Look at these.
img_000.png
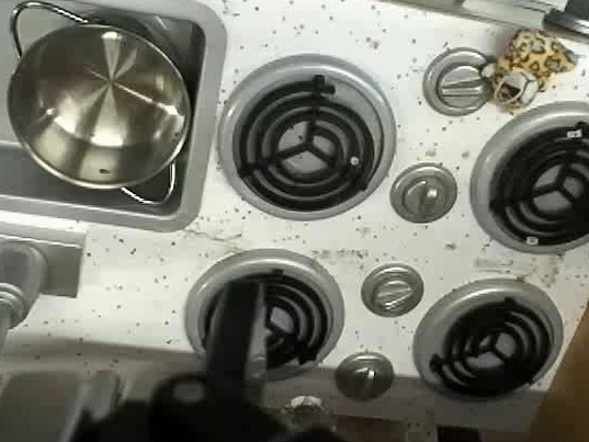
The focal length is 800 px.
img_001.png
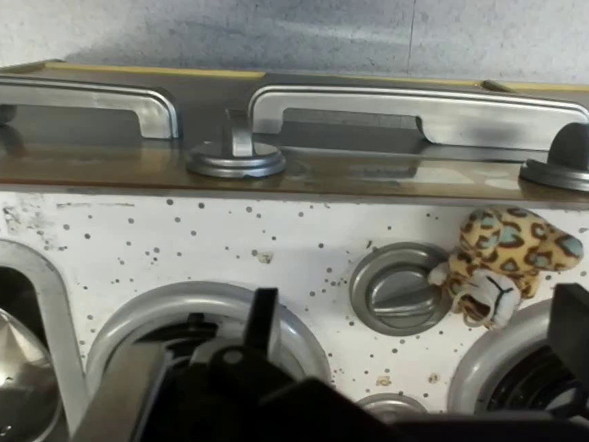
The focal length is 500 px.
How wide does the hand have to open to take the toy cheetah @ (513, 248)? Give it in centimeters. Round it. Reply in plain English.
The breadth of the toy cheetah @ (513, 248) is about 5 cm.

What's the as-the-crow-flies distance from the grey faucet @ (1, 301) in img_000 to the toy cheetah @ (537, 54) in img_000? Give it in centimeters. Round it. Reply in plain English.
The segment joining the grey faucet @ (1, 301) in img_000 and the toy cheetah @ (537, 54) in img_000 has a length of 42 cm.

